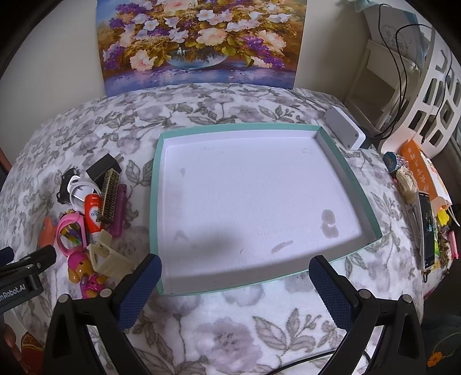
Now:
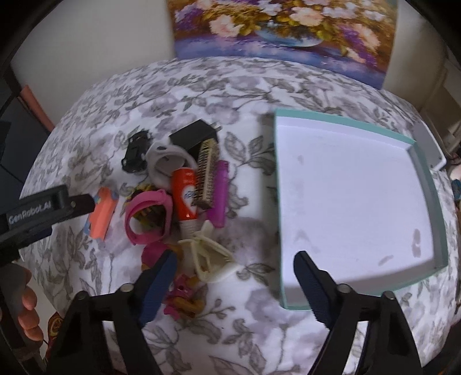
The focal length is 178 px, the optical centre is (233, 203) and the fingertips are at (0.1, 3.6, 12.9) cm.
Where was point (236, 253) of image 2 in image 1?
[130, 255]
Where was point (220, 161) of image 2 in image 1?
[120, 185]
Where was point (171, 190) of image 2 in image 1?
[84, 211]
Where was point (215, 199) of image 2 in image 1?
[115, 214]
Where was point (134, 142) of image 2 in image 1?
[66, 179]
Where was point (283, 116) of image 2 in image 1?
[168, 138]
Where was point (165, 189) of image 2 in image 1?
[80, 211]
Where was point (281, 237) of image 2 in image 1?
[154, 240]
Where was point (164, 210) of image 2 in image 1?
[80, 227]
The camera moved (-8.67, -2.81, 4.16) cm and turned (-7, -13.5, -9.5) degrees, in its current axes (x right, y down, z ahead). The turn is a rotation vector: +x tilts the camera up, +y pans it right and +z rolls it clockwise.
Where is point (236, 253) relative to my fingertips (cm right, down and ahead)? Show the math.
Same point in image 1: (130, 255)
Lens distortion: too large to triangulate
Estimated depth ≈ 17.0 cm
Right of the camera ≈ 0.3 cm
Down from the camera ≈ 5.0 cm
From the fingertips = (right, down, depth) - fingertips = (0.3, 5.0, 17.0) - (0.1, 3.6, 12.9) = (0.2, 1.4, 4.1) cm
Between the fingers? no
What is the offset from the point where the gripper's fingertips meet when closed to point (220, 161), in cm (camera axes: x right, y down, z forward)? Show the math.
Same point in image 1: (120, 185)
Lens distortion: too large to triangulate
Estimated depth ≈ 20.0 cm
Right of the camera = (x - centre x) * depth / focal length = (220 - 233) * 20.0 / 178 = -1.5 cm
Down from the camera = (y - centre y) * depth / focal length = (161 - 203) * 20.0 / 178 = -4.7 cm
From the fingertips = (right, down, depth) - fingertips = (-1.5, -4.7, 20.0) - (0.1, 3.6, 12.9) = (-1.6, -8.3, 7.1) cm
Between the fingers? no
